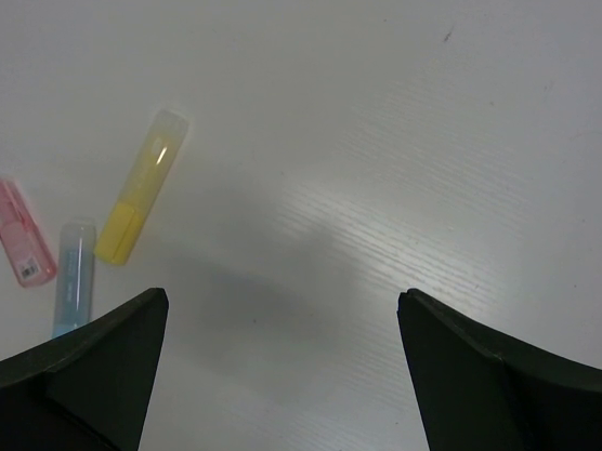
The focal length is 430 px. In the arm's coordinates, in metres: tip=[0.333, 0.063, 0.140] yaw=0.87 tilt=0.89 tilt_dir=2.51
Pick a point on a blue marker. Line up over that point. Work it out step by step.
Blue marker: pixel (78, 236)
Where the gripper would land: (301, 274)
Offset right in the picture ≈ -0.162 m
Offset up in the picture ≈ 0.029 m
Picture right, in the arm's axes = (cos(yaw), sin(yaw)) = (cos(0.87), sin(0.87)) = (0.645, 0.764)
Picture up, in the arm's axes = (-sin(yaw), cos(yaw)) = (-0.764, 0.645)
Move = offset right × picture right + offset up × picture up = -0.162 × (0.645, 0.764) + 0.029 × (-0.764, 0.645) = (-0.127, -0.105) m
Goal = tip + move = (0.333, 0.063) + (-0.127, -0.105) = (0.206, -0.042) m
Distance to move = √((-0.127)² + (-0.105)²) = 0.165 m
Lined up before the move (within 0.02 m)? 0.165 ≥ 0.02, so no
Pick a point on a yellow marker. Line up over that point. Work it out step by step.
Yellow marker: pixel (165, 138)
Where the gripper would land: (301, 274)
Offset right in the picture ≈ -0.097 m
Offset up in the picture ≈ 0.098 m
Picture right, in the arm's axes = (cos(yaw), sin(yaw)) = (cos(0.87), sin(0.87)) = (0.645, 0.764)
Picture up, in the arm's axes = (-sin(yaw), cos(yaw)) = (-0.764, 0.645)
Move = offset right × picture right + offset up × picture up = -0.097 × (0.645, 0.764) + 0.098 × (-0.764, 0.645) = (-0.137, -0.011) m
Goal = tip + move = (0.333, 0.063) + (-0.137, -0.011) = (0.196, 0.052) m
Distance to move = √((-0.137)² + (-0.011)²) = 0.137 m
Lined up before the move (within 0.02 m)? 0.137 ≥ 0.02, so no
